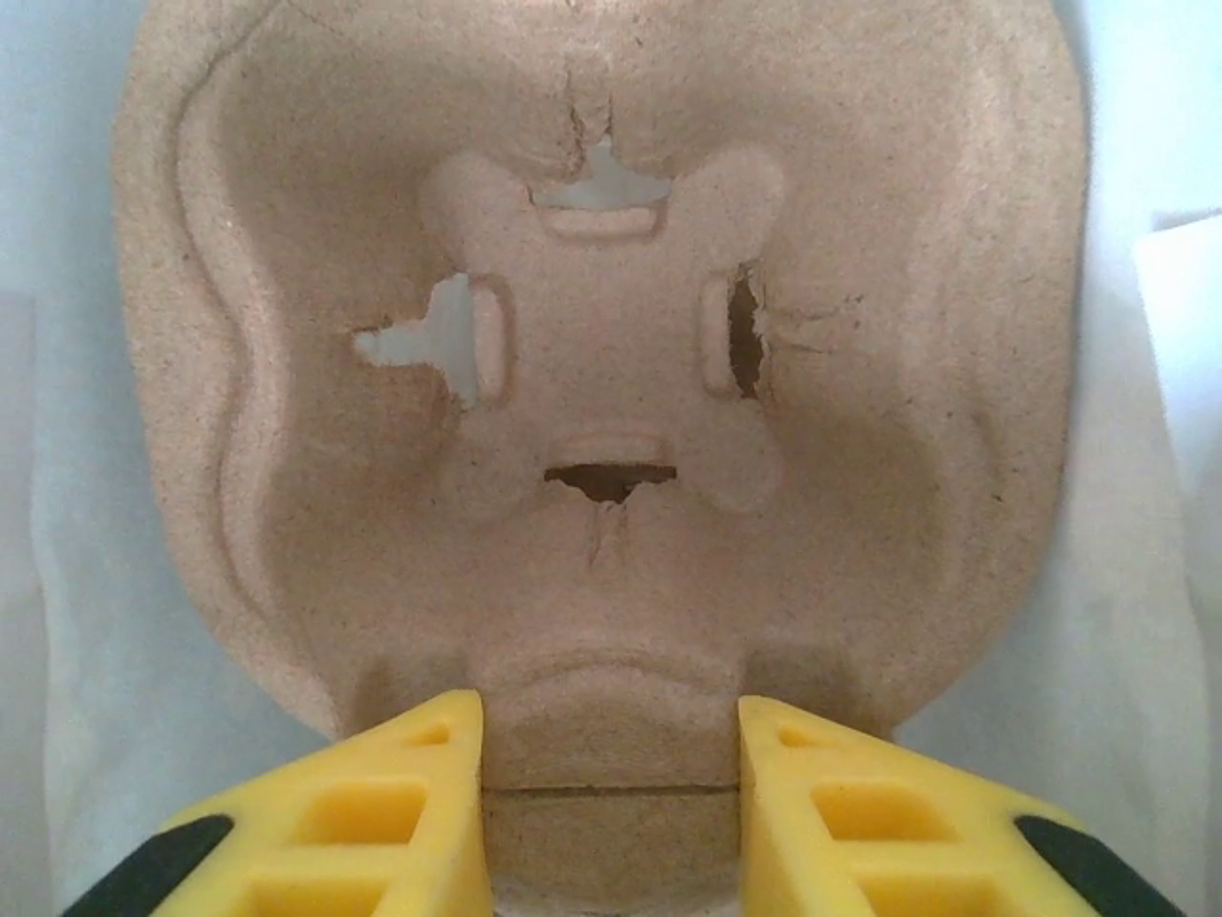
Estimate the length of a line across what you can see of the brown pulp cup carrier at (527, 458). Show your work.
True span ~ 10.6 cm
Edges: (151, 458), (1064, 458)
Span in pixels = 1064 - 151 = 913 px
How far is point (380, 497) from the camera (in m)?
0.104
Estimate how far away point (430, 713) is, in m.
0.084
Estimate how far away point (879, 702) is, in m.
0.089
